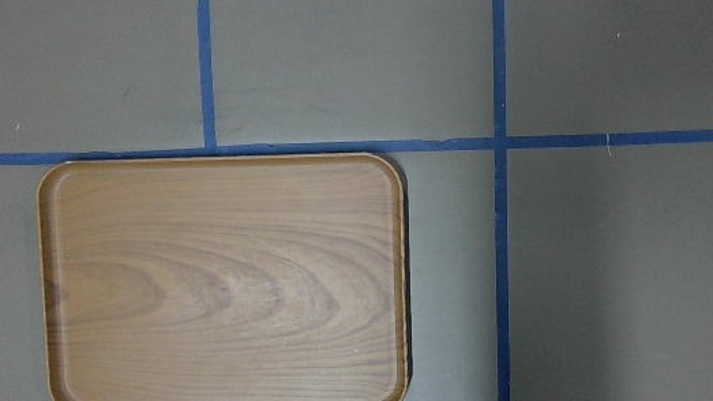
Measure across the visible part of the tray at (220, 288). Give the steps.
Actual span ≈ 31.5 cm
Edges: (44, 293), (408, 285)
Span in the image = √((408 − 44)² + (293 − 285)²) = 364 px
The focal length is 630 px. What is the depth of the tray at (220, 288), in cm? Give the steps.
Depth = focal length × actual span ÷ span in the image = 630 × 31.5 ÷ 364 = 54.5 cm
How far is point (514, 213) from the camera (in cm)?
52.3
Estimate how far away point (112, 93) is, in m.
0.533
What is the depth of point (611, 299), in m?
0.524
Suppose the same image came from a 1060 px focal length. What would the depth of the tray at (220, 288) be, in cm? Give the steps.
Depth = focal length × actual span ÷ span in the image = 1060 × 31.5 ÷ 364 = 91.7 cm
